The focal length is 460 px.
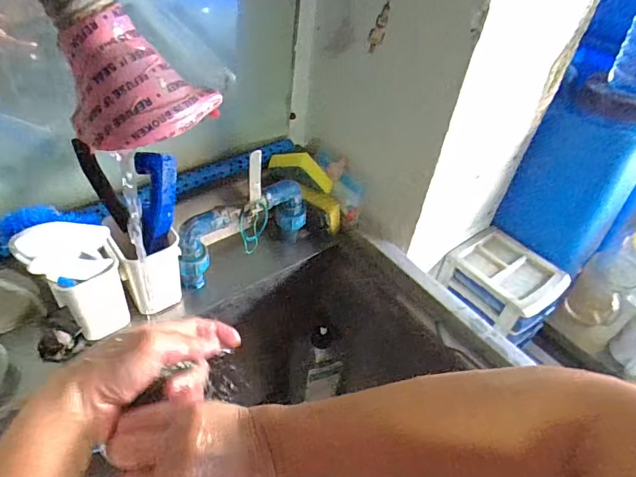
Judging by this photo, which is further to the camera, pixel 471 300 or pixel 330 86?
pixel 471 300

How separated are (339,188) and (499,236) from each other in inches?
14.59

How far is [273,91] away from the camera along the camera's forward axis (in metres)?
0.678

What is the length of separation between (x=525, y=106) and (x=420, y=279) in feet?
1.011

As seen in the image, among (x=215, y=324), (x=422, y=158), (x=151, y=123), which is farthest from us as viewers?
(x=422, y=158)

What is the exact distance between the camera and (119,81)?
7.58 inches

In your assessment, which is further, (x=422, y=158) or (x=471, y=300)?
(x=471, y=300)

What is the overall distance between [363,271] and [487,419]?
436mm

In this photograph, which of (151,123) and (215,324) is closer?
(151,123)

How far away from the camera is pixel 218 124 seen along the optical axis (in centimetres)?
65.2

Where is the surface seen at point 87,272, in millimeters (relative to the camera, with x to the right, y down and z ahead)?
(-249, 37, 483)

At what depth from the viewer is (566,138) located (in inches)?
32.11

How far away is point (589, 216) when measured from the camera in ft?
2.794

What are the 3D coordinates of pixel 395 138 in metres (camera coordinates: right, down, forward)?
(0.105, -0.137, 0.642)

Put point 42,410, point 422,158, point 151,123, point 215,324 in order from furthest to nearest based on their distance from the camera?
point 422,158, point 215,324, point 42,410, point 151,123

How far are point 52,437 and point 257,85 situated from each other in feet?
1.695

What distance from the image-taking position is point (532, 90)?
27.33 inches

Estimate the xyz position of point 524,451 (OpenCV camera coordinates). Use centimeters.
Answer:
(12.2, 12.6, 28.1)

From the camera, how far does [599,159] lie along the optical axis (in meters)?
0.788

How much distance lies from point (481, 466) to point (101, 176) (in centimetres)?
48.0

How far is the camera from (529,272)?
0.839 meters

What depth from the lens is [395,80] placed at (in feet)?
1.980

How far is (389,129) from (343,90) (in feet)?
0.306
